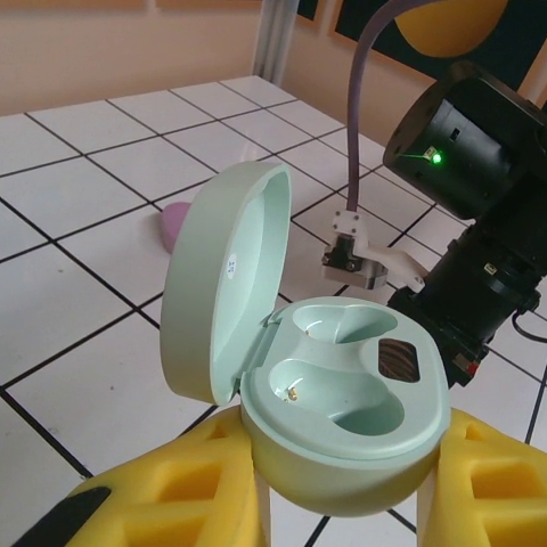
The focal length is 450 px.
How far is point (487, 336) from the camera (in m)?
0.282
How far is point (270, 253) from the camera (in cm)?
11.6
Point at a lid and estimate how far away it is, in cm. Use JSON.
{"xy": [211, 278], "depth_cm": 7.3}
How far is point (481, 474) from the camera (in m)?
0.069
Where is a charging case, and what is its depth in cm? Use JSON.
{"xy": [345, 435], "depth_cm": 7.1}
